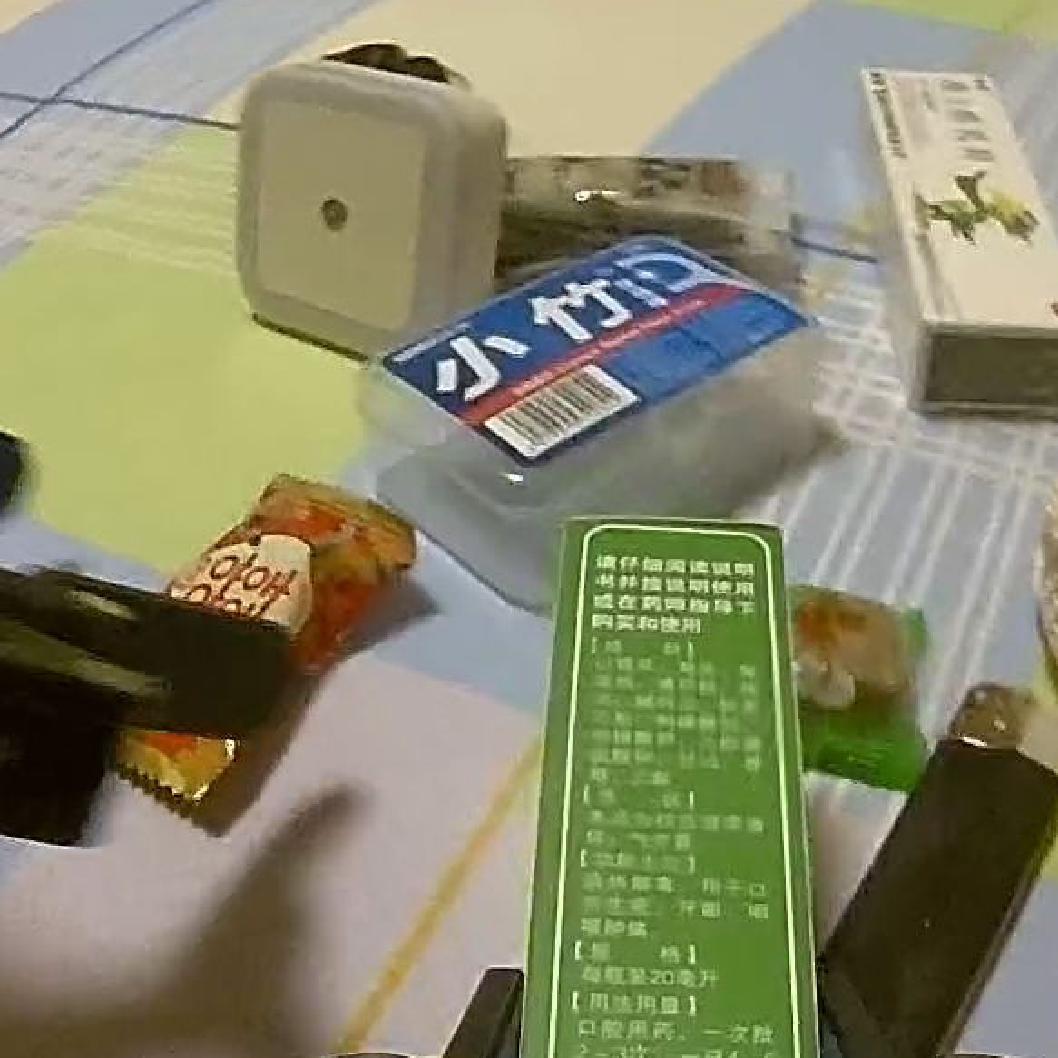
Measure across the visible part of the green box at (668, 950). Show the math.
Real size ≈ 2.6 cm
Endpoints: (527, 950), (815, 950)
Size in pixels = 815 - 527 = 288 px
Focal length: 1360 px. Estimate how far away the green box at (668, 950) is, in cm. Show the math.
Distance = focal length · real size / size in pixels = 1360 · 2.6 / 288 = 12.3 cm
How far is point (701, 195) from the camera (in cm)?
32.1
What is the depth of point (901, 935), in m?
0.198
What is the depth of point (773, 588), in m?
0.153
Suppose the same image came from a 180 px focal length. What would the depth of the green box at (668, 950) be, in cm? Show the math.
Distance = focal length · real size / size in pixels = 180 · 2.6 / 288 = 1.6 cm
